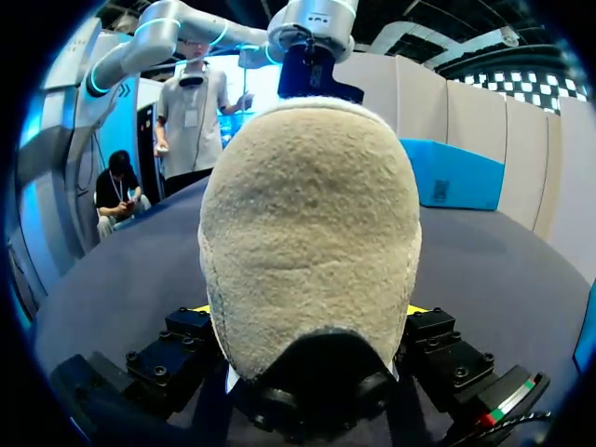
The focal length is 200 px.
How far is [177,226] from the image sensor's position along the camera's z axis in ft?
0.88

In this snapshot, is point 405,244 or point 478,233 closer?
point 405,244

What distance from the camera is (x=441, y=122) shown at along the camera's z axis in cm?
157.6

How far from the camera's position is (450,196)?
1.163 feet

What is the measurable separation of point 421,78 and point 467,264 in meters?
2.17

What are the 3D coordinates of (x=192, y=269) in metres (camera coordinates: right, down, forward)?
(-0.123, 0.042, 0.174)

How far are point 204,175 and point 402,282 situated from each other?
1102 mm

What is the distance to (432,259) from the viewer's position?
192 millimetres

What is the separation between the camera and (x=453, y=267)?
0.571 ft

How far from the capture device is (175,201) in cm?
40.0

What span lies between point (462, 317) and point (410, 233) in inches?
4.98

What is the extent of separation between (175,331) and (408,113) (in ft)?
6.83

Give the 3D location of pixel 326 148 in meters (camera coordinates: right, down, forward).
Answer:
(0.004, -0.023, 0.052)

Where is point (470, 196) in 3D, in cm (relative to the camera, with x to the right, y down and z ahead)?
(39.1, -7.9, 35.7)

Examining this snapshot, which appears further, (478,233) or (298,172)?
(478,233)

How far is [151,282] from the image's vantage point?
0.15 m

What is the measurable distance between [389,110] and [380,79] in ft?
1.08

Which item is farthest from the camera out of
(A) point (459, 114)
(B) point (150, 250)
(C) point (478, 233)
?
(A) point (459, 114)

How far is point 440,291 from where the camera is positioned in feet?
0.47

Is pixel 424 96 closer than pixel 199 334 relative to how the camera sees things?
No

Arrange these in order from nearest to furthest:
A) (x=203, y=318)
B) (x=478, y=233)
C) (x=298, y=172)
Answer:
(x=298, y=172)
(x=203, y=318)
(x=478, y=233)

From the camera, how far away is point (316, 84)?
0.626 feet

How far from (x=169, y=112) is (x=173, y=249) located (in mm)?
1060
